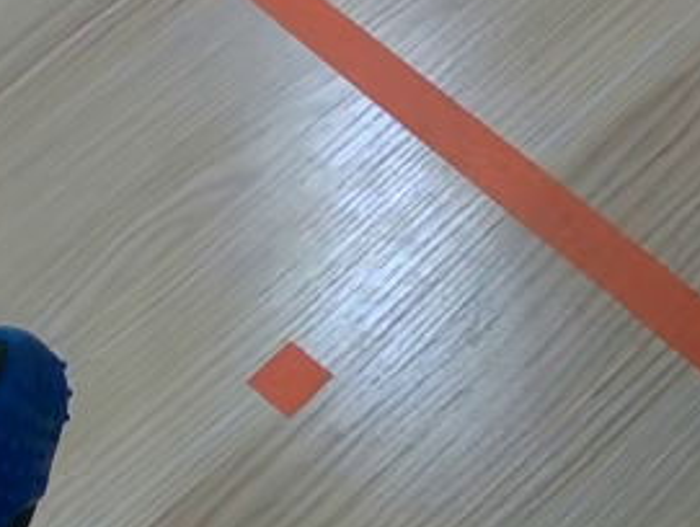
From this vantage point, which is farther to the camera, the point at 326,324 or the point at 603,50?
the point at 603,50

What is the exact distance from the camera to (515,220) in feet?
1.10

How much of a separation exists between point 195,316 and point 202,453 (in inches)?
1.88

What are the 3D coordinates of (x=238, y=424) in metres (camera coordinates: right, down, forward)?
(-0.035, 0.051, 0.319)

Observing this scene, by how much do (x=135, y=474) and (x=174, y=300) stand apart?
6.0 cm

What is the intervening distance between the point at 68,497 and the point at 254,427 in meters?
0.06

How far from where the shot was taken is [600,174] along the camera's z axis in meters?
0.34

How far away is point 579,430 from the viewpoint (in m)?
0.30

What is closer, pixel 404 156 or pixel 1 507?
pixel 1 507

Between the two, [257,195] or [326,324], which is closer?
[326,324]

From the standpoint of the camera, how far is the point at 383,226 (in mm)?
343

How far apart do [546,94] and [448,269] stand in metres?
0.07

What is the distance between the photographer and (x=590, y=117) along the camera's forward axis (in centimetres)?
34.9

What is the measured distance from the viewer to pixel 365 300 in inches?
13.04

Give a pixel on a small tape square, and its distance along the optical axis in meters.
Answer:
(290, 378), 0.323 meters

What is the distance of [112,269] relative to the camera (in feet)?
1.16

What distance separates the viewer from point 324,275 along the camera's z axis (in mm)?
338

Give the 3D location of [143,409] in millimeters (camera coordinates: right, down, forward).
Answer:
(-66, 47, 327)
